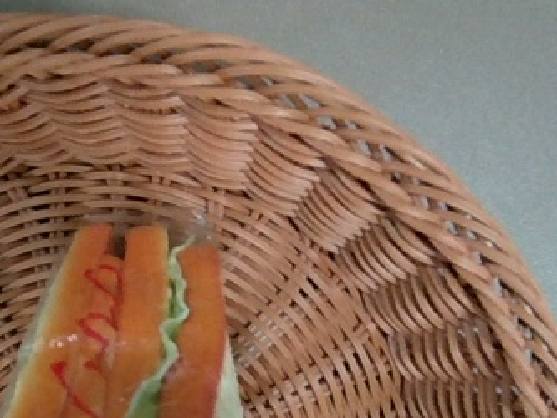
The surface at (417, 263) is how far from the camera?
19.3 centimeters
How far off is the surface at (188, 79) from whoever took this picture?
17.3 centimeters
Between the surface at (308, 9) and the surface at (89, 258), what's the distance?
11.2 centimeters
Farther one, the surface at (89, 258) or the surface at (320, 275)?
the surface at (320, 275)
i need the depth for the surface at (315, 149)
18.0 centimeters
